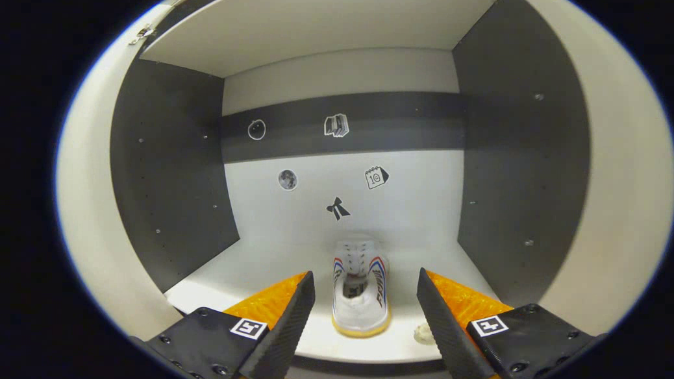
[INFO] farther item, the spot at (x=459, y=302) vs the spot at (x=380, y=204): The spot at (x=380, y=204).
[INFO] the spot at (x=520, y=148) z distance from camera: 15 cm.
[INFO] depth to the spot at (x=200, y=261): 31 cm.
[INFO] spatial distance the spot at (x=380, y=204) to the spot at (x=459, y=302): 29 cm.
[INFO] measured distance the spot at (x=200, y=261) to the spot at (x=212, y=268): 3 cm.
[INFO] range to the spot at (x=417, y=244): 37 cm.
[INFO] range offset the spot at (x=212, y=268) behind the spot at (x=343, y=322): 13 cm.
